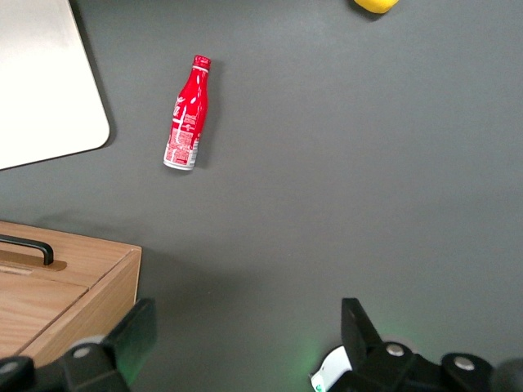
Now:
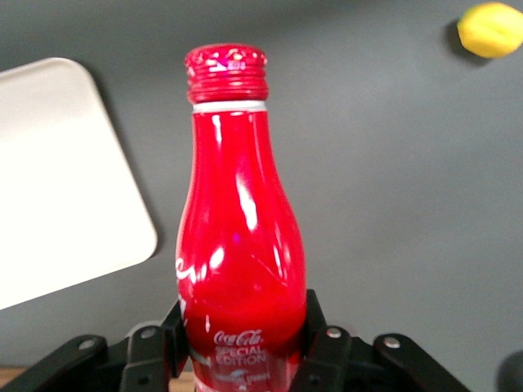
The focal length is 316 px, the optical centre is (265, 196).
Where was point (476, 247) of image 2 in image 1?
[360, 171]
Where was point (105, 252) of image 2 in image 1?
[68, 138]
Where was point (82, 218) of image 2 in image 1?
[54, 109]
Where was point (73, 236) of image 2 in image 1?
[46, 122]
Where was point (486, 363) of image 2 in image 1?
[367, 274]
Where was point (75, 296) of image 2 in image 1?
[45, 170]
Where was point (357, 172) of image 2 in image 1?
[263, 97]
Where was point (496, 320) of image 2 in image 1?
[377, 238]
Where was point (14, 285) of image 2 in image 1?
[2, 155]
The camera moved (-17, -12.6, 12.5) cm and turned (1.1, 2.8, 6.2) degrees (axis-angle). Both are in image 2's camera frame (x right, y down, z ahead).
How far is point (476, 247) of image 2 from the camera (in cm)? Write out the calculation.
Same point in image 1: (360, 171)
Lens distortion: small
With the camera's turn undone = (360, 171) rotated by (-1.1, -2.8, -6.2) degrees = (340, 168)
Disparity in x = 340 - 476 = -136 px
Pixels from centre = 340 - 265 = 75 px
Depth = (focal length * move right - pixels from centre * move ahead) / disparity = (316 * (-17) - 75 * 12.5) / (-136) = (-5372 - 937.5) / (-136) = -6309.5 / (-136) = 46.4 cm
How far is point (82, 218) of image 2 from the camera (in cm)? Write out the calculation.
Same point in image 1: (54, 109)
Lens distortion: small
With the camera's turn undone = (54, 109) rotated by (-1.1, -2.8, -6.2) degrees = (24, 137)
Disparity in y = 137 - 218 = -81 px
Pixels from centre = 137 - 196 = -59 px
Depth = (focal length * move down - pixels from centre * move ahead) / disparity = (316 * (-12.6) - (-59) * 12.5) / (-81) = (-3981.6 - (-737.5)) / (-81) = -3244.1 / (-81) = 40.1 cm
